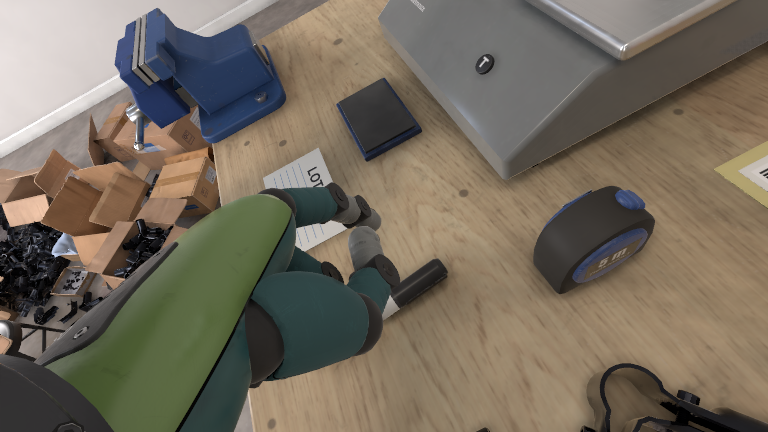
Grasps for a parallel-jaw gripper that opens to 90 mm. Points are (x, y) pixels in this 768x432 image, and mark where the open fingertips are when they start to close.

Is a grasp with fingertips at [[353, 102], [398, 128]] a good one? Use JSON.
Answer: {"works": false, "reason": "too_narrow"}

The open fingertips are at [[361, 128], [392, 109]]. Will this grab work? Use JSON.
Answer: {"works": false, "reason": "too_narrow"}

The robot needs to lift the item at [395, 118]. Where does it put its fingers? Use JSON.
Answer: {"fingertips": [[343, 137], [410, 100]]}

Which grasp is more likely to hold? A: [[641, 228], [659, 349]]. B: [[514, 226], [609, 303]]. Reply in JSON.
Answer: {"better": "B", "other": "finger_hits_object"}

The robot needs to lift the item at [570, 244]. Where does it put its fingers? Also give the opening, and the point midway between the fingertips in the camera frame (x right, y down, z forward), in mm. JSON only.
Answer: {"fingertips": [[559, 205], [625, 273]], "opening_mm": 62, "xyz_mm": [140, 14, 252]}

